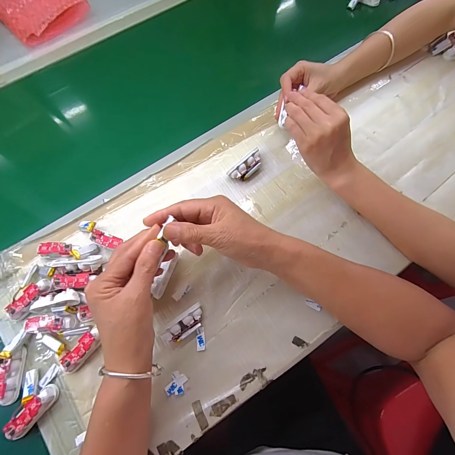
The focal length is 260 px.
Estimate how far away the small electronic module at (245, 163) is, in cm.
39.3
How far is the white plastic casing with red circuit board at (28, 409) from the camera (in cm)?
29.6
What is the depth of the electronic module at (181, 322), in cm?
32.2
